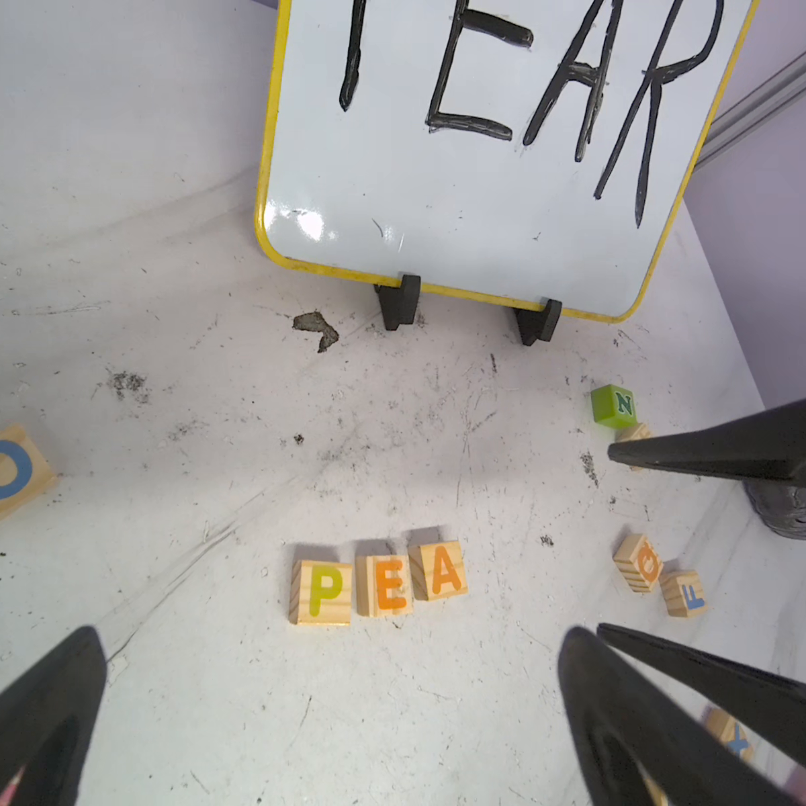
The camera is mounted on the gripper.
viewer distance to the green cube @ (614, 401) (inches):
15.3
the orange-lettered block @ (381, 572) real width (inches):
1.2
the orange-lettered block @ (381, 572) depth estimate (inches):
10.1
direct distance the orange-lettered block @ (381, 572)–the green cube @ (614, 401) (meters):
0.266
